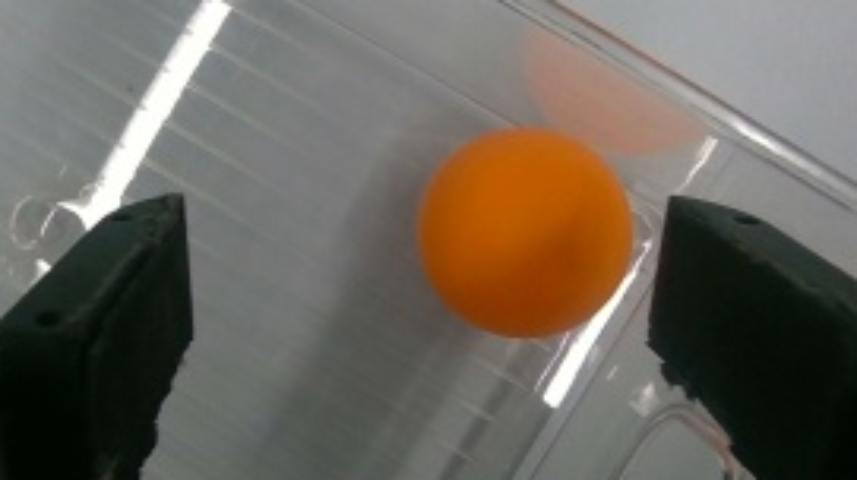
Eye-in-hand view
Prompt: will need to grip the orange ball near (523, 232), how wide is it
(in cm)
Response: 4.0 centimetres

